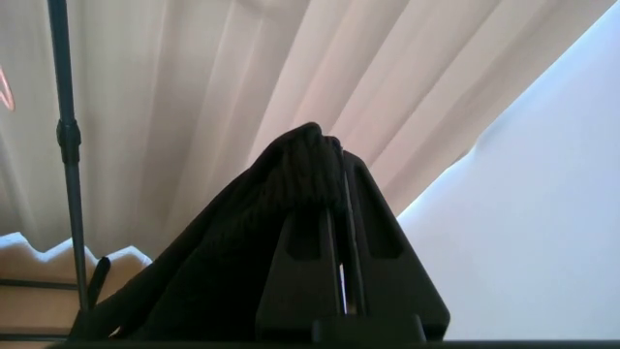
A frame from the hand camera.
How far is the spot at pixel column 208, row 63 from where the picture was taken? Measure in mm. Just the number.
673

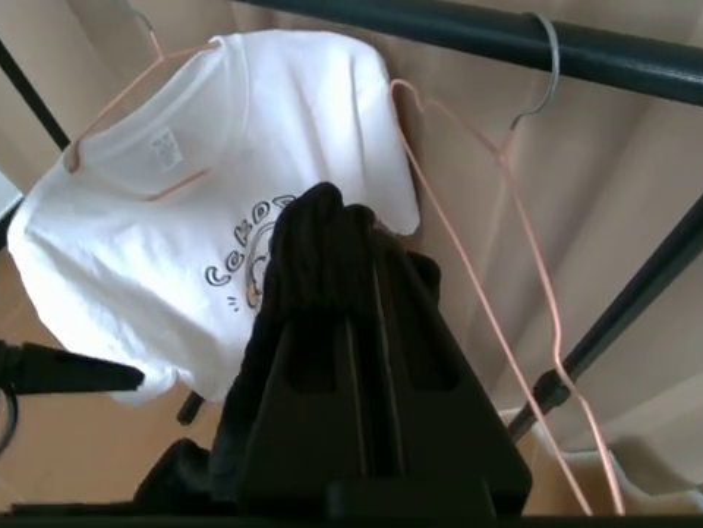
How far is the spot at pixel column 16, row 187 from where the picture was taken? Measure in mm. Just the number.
1514

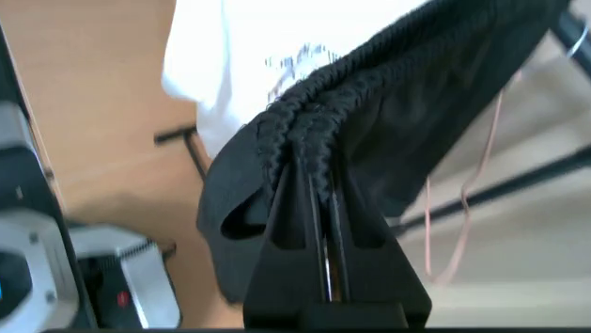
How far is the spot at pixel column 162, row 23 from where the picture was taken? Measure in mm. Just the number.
1573

